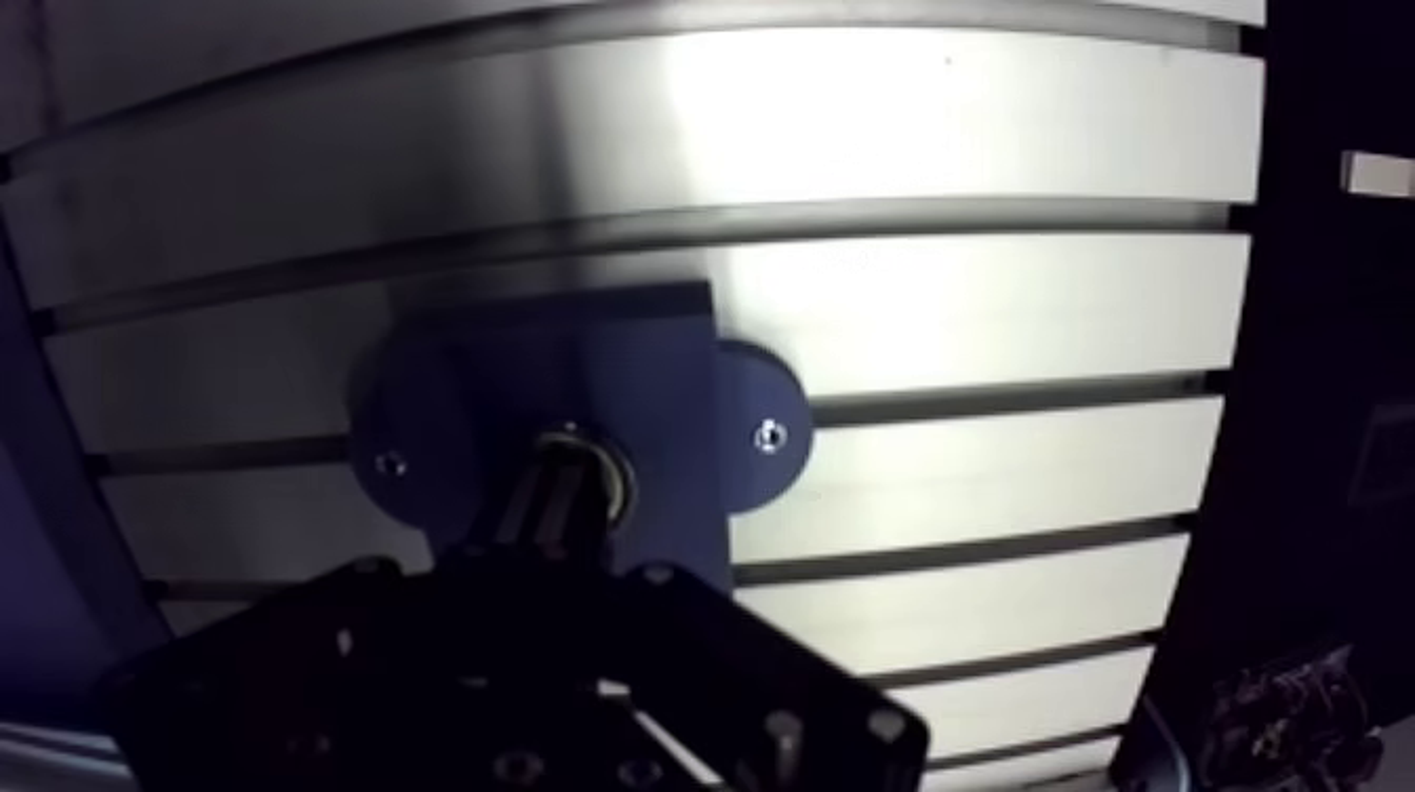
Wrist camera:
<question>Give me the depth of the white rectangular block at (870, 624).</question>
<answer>0.237 m.</answer>
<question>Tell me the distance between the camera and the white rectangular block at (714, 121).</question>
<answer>0.171 m.</answer>
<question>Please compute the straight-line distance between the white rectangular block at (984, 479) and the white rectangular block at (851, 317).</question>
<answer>0.063 m.</answer>
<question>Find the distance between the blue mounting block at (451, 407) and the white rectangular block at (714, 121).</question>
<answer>0.086 m.</answer>
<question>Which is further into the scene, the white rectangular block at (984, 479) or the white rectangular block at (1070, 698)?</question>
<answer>The white rectangular block at (1070, 698).</answer>
